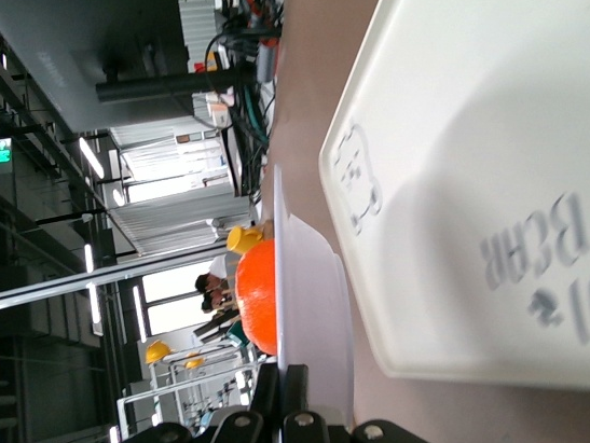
is the camera less than 80 millimetres away from the surface at column 327, row 363
no
What depth does the camera see the surface at column 399, row 390 at (mm)?
454 millimetres
Find the distance between the surface at column 522, row 15 and the camera. Answer in mm.
189 millimetres
Tell me the distance from the viewpoint to the surface at column 339, row 133. Answer in mm.
455 millimetres
Does the surface at column 447, row 184 lie beyond 140 millimetres of the camera?
yes
what depth is the surface at column 347, row 338 at
Answer in mm.
179 millimetres
200 millimetres: is the surface at column 264, row 387 farther than that from the camera?
no
how far away is the surface at column 347, row 338 from the surface at column 264, row 387
Answer in mm.
53 millimetres
